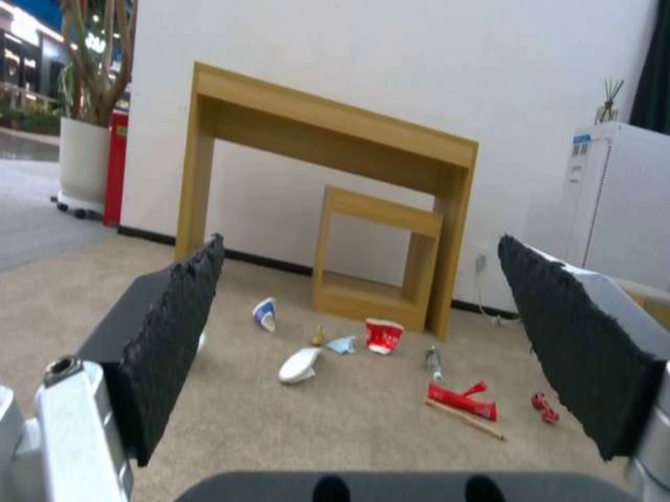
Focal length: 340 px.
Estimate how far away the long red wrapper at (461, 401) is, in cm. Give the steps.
True size: about 22.4 cm
Edge pixels: (428, 390), (496, 413)
Size in the image = sqrt((496 - 428)^2 + (413 - 390)^2) = 72 px
Depth = focal length * true size / size in the image = 340 * 22.4 / 72 = 105.8 cm
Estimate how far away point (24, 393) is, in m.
0.750
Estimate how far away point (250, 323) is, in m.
1.364
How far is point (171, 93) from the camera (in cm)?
201.5
